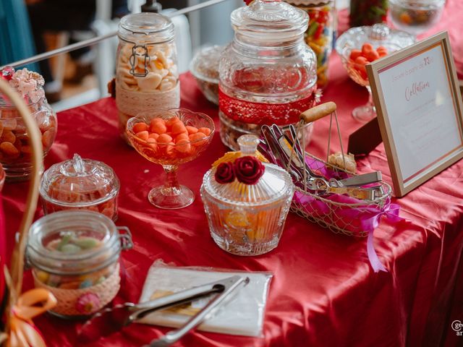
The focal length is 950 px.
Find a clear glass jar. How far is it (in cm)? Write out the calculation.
Location: (146, 66)
Edge pixels: (127, 142), (149, 13)
Apparent span = sqrt((149 - 127)^2 + (142 - 13)^2) = 131 px
True span: about 21.0 cm
Distance = focal length * true span / apparent span = 950 * 21.0 / 131 = 152.3 cm
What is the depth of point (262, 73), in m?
1.51
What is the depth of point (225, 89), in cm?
153.9
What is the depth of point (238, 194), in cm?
127.5
